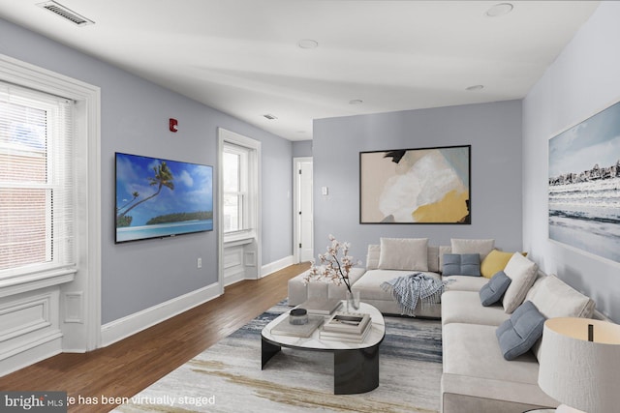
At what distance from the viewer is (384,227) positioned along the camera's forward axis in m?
5.27

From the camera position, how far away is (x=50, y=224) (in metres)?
3.06

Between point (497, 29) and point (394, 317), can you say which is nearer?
point (497, 29)

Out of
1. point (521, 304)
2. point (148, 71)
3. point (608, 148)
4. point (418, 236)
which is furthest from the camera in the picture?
point (418, 236)

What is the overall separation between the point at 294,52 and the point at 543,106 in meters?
2.50

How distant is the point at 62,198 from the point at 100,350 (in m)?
1.33

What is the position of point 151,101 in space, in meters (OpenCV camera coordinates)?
(-1.65, -1.10, 3.93)

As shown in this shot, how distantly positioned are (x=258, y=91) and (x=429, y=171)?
8.08 feet

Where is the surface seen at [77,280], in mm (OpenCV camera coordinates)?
(-1970, 623, 3178)

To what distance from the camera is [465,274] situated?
4215 millimetres

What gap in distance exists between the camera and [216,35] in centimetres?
282

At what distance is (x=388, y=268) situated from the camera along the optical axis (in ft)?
15.4

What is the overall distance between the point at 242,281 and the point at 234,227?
0.88m

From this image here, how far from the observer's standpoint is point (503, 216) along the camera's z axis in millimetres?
4766

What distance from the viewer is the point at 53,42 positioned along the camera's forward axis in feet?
9.59

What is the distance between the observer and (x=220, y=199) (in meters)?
5.10

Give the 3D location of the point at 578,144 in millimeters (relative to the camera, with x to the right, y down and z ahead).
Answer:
(1943, -448, 2717)

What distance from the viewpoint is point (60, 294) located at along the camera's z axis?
318cm

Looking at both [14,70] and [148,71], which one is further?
[148,71]

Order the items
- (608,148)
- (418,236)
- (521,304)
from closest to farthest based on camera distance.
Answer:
(608,148) < (521,304) < (418,236)

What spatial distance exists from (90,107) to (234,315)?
252cm

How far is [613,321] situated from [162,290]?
3877 mm

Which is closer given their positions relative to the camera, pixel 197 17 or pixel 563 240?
pixel 197 17
